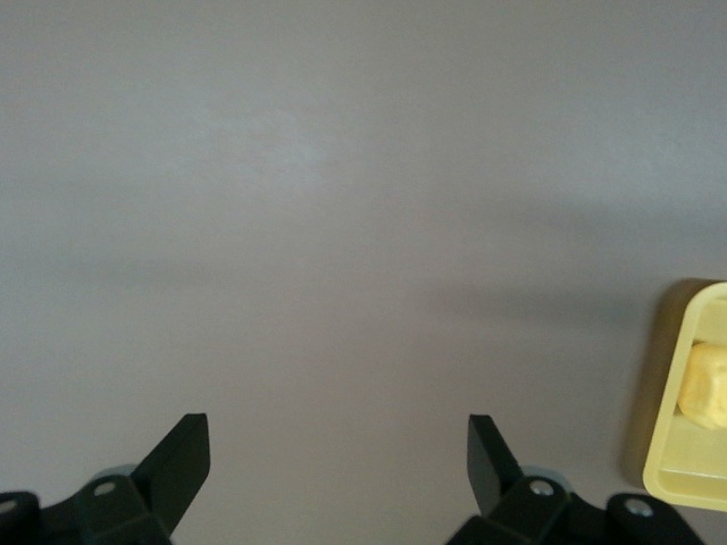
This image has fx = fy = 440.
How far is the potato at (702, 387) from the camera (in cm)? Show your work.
Actual span ≈ 8.5 cm
Endpoints: (702, 343), (702, 426)
Apparent span = 426 - 343 = 83 px
Distance from the camera = focal length · actual span / apparent span = 440 · 8.5 / 83 = 45.1 cm
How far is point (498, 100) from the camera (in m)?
0.45
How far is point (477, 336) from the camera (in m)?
0.50
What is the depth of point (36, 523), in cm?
9.9
